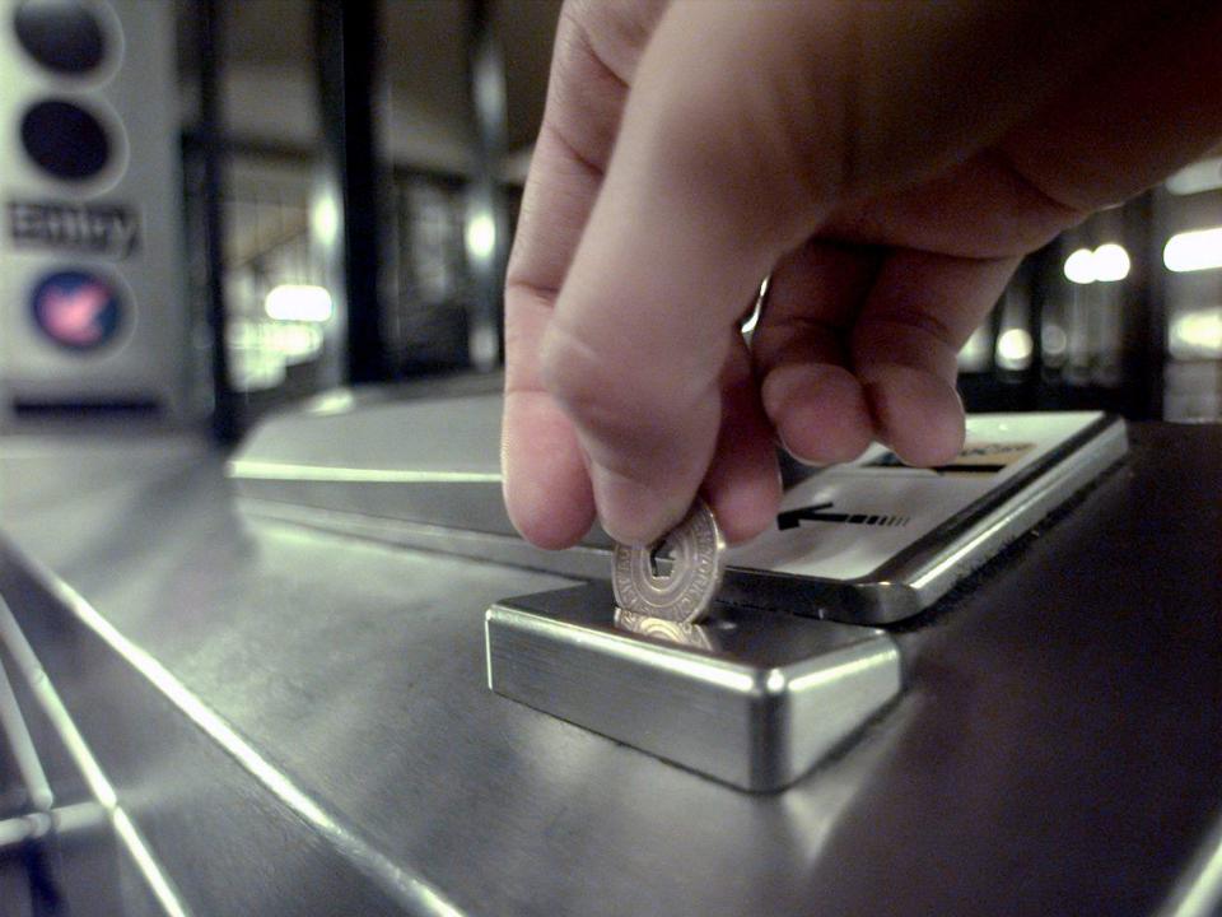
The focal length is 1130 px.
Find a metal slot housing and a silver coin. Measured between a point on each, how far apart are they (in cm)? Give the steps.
Metal slot housing: at (695, 683), depth ≈ 17.3 cm
Silver coin: at (682, 573), depth ≈ 19.8 cm
Gap across the image ≈ 1.4 cm
Depth gap = 19.8 − 17.3 = 2.5 cm
Straight-line distance = √(gap across the image² + depth gap²) = √(1.4² + 2.5²) = 2.9 cm
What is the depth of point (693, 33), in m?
0.131
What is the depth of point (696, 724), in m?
0.174
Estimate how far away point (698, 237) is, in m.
0.136
